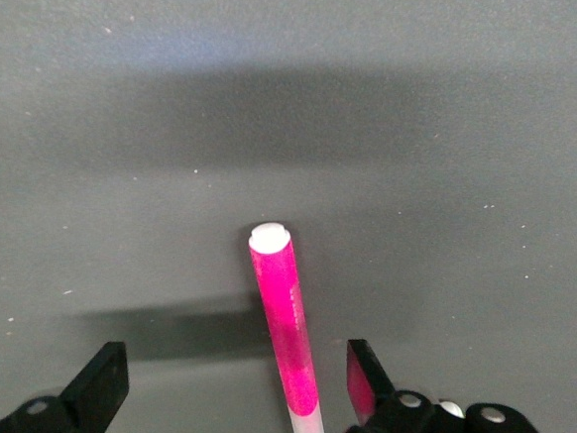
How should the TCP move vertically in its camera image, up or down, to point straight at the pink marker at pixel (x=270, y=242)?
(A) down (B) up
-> (B)
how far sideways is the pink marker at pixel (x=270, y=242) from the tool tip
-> 1.3cm to the right
